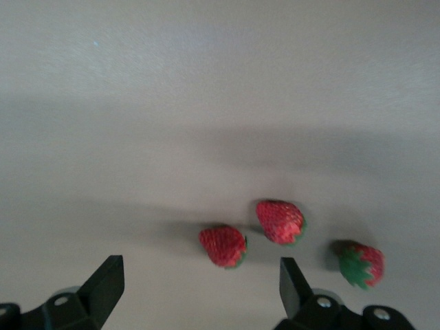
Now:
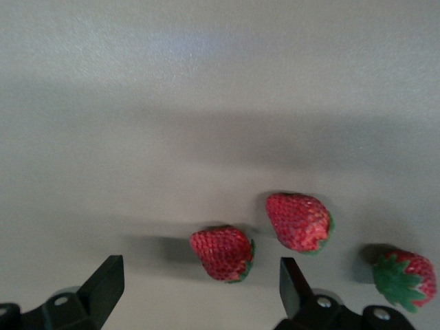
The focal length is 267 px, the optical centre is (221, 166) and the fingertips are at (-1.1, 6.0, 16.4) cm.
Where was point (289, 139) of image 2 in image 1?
[279, 152]
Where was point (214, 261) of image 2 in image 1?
[217, 252]
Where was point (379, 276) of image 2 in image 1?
[341, 263]
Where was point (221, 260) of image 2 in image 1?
[222, 251]
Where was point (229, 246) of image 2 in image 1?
[228, 241]
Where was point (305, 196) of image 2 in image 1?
[285, 203]
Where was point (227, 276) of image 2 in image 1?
[227, 262]
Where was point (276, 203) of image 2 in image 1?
[263, 208]
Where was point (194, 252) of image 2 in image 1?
[202, 244]
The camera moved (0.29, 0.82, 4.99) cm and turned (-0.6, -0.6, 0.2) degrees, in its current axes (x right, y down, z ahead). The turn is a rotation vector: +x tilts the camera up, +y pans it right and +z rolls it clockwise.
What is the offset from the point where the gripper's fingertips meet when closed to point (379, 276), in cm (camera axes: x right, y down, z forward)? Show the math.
Same point in image 1: (341, 263)
Lens distortion: small
Without the rotation = (341, 263) rotated by (0.6, 0.6, -0.2) degrees = (344, 260)
Parallax in x = 344 - 379 = -35 px
Pixels from centre = 344 - 221 = 123 px
Depth = (focal length * move right - pixels from centre * move ahead) / parallax = (267 * 0.29 - 123 * 4.99) / (-35) = (77.43 - 613.77) / (-35) = -536.34 / (-35) = 15.3 cm
Right of the camera = (x - centre x) * depth / focal length = (379 - 221) * 15.3 / 267 = 9.1 cm
Down from the camera = (y - centre y) * depth / focal length = (276 - 166) * 15.3 / 267 = 6.3 cm
From the fingertips = (right, down, depth) - fingertips = (9.1, 6.3, 15.3) - (-1.1, 6.0, 16.4) = (10.2, 0.3, -1.1) cm
Would closing now pinch that exact spot? no
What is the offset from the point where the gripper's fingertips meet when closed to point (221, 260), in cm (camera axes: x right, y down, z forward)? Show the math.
Same point in image 1: (222, 251)
Lens distortion: small
Without the rotation = (222, 251) rotated by (0.6, 0.6, -0.2) degrees = (225, 248)
Parallax in y = 248 - 260 = -12 px
Pixels from centre = 248 - 166 = 82 px
Depth = (focal length * move down - pixels from centre * move ahead) / parallax = (267 * 0.82 - 82 * 4.99) / (-12) = (218.94 - 409.18) / (-12) = -190.24 / (-12) = 15.9 cm
Right of the camera = (x - centre x) * depth / focal length = (221 - 221) * 15.9 / 267 = 0.0 cm
Down from the camera = (y - centre y) * depth / focal length = (260 - 166) * 15.9 / 267 = 5.6 cm
From the fingertips = (right, down, depth) - fingertips = (0.0, 5.6, 15.9) - (-1.1, 6.0, 16.4) = (1.1, -0.4, -0.5) cm
Would closing now pinch that exact spot? yes
